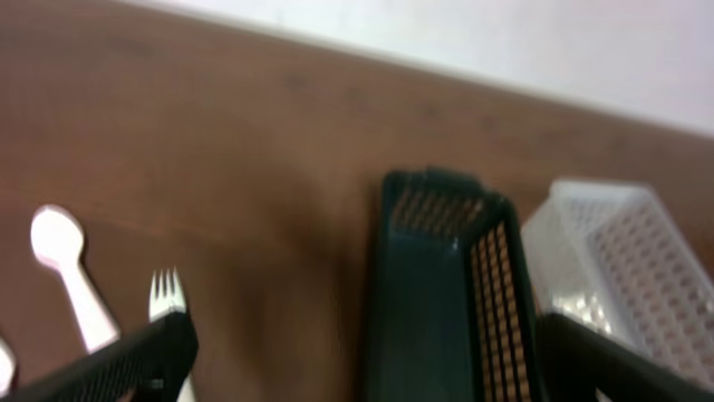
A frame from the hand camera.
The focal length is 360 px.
If the white fork at (164, 290) were slid straight toward the white spoon at (56, 233), would it move right or left across the image? left
Quick one: tapping the white spoon at (56, 233) to move it nearer the white fork at (164, 290). left or right side, as seen in the image? left
